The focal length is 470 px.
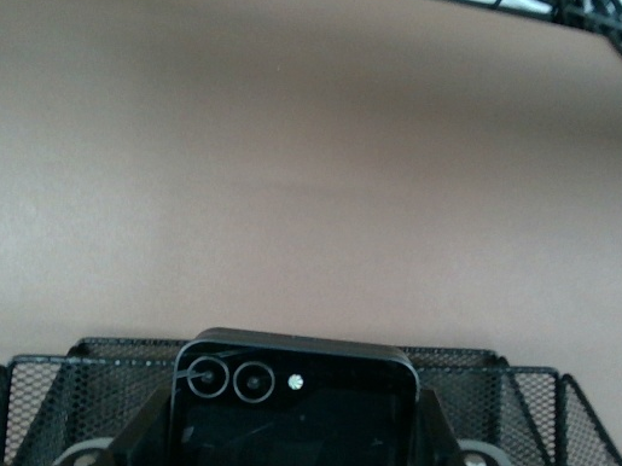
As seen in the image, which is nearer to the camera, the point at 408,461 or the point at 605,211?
the point at 408,461

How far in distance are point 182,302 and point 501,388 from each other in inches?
7.62

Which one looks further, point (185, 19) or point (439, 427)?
point (185, 19)

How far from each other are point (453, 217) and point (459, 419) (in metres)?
0.122

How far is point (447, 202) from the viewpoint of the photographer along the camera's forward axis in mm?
290

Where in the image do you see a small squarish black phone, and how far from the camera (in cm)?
(290, 429), 13.4 cm

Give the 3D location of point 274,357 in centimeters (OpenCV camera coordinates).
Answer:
(-1.0, 3.6, 13.3)

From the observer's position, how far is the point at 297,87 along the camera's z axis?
0.290 metres

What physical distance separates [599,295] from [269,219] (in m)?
0.217

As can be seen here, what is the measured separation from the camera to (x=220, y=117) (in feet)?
0.922

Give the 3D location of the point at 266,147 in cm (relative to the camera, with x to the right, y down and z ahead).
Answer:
(-2.7, -5.1, 28.2)

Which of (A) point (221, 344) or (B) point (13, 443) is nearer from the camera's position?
(A) point (221, 344)

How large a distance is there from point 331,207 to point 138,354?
0.446ft

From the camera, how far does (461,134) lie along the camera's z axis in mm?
298

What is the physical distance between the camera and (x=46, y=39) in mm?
276

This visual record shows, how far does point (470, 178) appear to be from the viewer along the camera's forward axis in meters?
0.294

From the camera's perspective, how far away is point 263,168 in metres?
0.280

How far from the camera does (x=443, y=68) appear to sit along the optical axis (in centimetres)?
30.3
